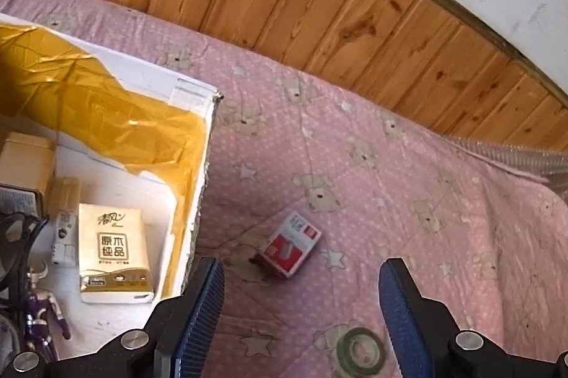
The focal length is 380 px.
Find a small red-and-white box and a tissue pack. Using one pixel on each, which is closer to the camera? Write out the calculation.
Small red-and-white box: pixel (291, 247), depth ≈ 34.7 cm
Tissue pack: pixel (113, 253), depth ≈ 24.7 cm
Depths: 24.7 < 34.7
Closer: tissue pack
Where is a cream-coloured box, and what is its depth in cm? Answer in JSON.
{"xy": [21, 169], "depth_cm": 22.6}
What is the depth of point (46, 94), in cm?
26.3
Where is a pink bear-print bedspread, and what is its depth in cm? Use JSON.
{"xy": [427, 203], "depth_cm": 53.6}
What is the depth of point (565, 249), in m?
0.689
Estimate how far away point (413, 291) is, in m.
0.097
